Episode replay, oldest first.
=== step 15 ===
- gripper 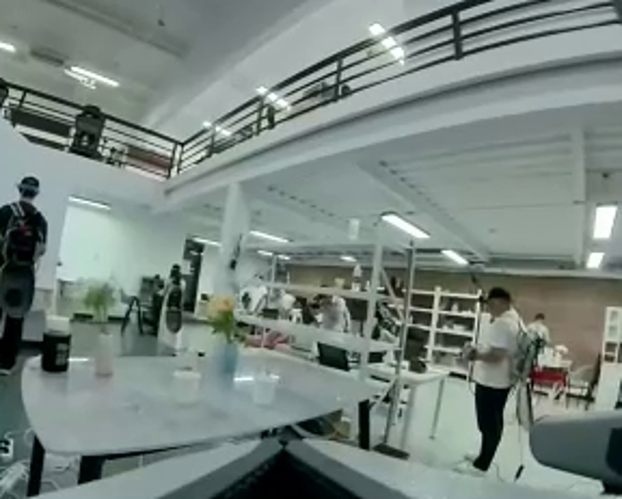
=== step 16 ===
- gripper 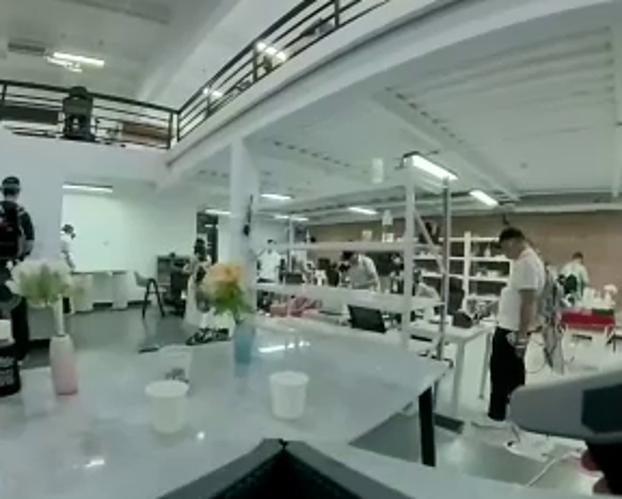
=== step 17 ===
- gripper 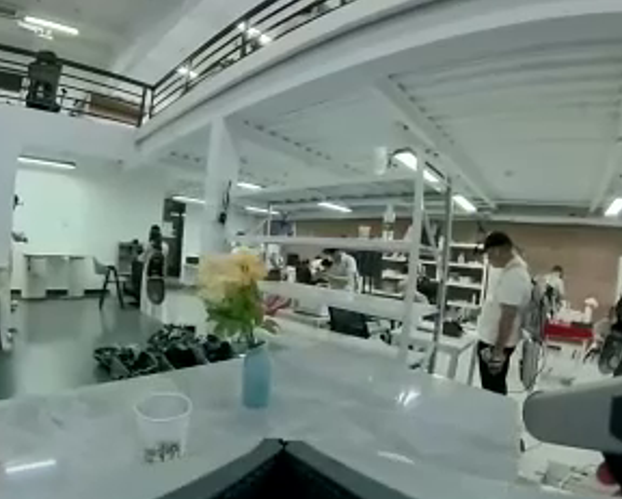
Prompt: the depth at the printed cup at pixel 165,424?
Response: 33 cm

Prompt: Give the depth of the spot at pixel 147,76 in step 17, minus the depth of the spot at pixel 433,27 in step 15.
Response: 214 cm

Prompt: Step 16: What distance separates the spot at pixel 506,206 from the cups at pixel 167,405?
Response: 669 cm

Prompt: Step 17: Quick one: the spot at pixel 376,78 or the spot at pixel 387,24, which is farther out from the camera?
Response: The spot at pixel 376,78

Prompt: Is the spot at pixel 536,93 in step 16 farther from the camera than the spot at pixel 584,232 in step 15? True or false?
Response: False

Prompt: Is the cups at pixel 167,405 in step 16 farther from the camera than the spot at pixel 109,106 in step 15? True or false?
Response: False

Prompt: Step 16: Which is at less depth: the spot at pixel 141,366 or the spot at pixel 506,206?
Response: The spot at pixel 141,366

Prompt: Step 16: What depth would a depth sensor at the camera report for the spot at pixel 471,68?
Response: 248 cm

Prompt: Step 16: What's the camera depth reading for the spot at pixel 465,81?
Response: 269 cm

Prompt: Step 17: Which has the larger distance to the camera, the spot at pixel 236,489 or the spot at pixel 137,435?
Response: The spot at pixel 137,435

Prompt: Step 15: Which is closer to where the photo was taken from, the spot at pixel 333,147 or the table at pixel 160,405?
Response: The table at pixel 160,405

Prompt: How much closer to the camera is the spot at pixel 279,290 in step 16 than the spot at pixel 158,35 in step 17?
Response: 111 cm

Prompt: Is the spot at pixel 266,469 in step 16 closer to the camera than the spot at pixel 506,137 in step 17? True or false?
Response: True

